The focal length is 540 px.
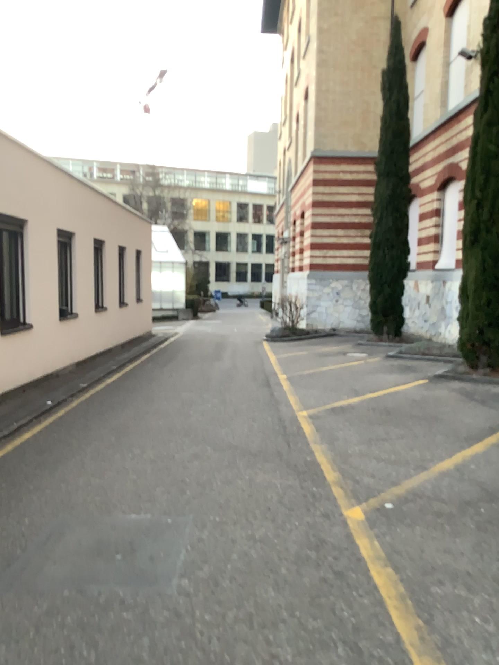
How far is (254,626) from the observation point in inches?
105

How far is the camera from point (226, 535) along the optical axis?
3.64m

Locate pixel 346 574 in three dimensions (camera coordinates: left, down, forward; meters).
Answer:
(-0.56, 1.42, 3.12)

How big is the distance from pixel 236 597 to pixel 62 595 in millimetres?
932

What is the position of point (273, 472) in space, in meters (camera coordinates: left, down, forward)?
(-0.21, 1.29, 4.76)

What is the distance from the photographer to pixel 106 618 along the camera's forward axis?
2.71 meters

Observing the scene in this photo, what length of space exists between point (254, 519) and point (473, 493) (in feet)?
5.73

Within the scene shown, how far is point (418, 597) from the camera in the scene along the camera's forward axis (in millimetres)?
2879

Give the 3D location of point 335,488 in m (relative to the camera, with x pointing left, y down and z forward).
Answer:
(-0.69, 1.31, 4.36)

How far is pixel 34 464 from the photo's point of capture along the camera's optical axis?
4.86 meters

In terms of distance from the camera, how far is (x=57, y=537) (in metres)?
3.60

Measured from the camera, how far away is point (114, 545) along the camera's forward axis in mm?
3488

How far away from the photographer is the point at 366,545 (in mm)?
3451

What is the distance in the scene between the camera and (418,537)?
356 cm
